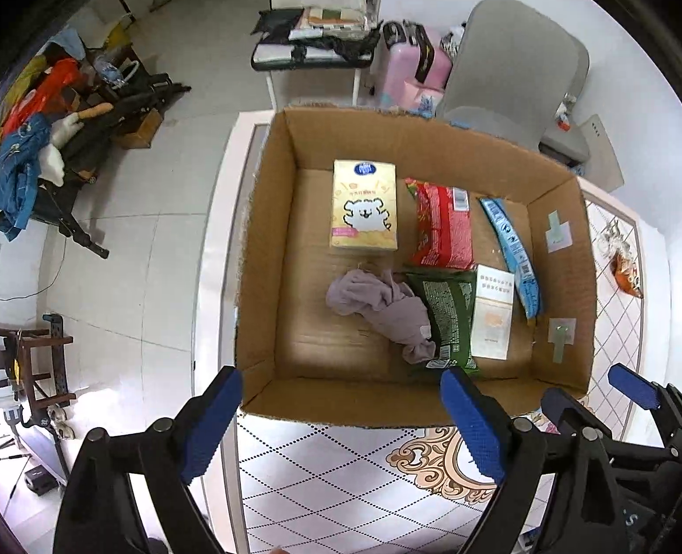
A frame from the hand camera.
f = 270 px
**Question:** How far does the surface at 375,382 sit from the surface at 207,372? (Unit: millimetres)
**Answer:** Looks like 193 millimetres.

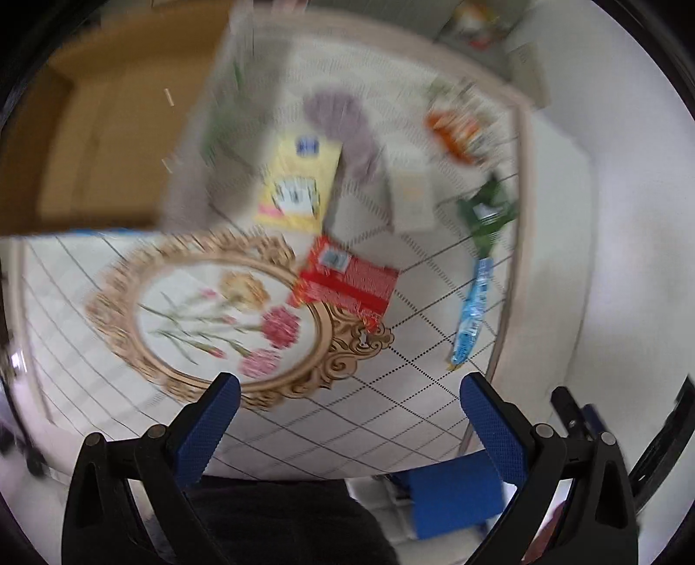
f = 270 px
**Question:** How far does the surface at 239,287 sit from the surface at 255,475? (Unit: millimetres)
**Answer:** Looks like 270 millimetres.

